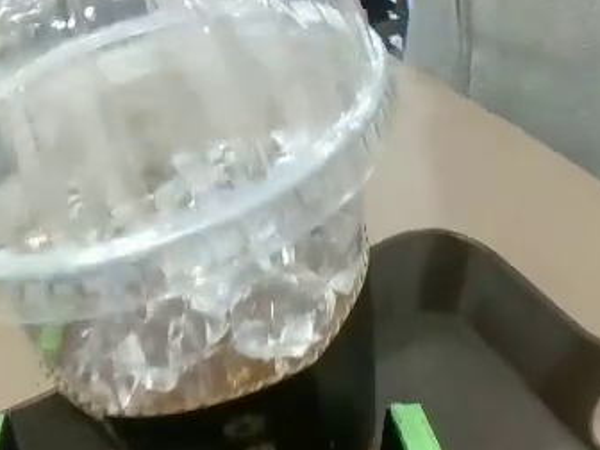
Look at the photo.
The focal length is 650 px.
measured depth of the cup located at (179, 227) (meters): 0.081
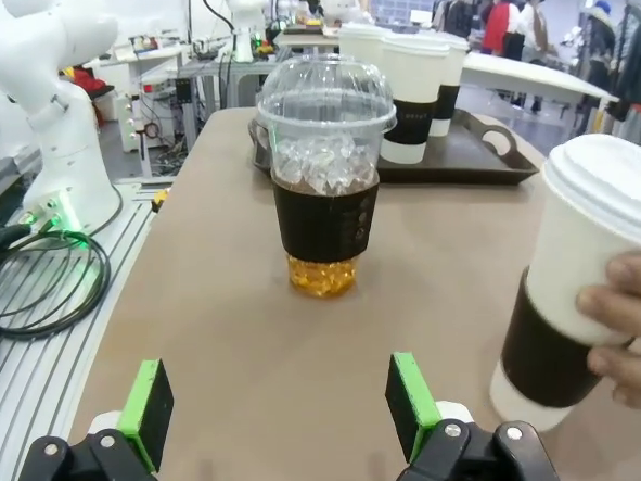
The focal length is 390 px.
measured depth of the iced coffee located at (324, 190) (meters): 0.249
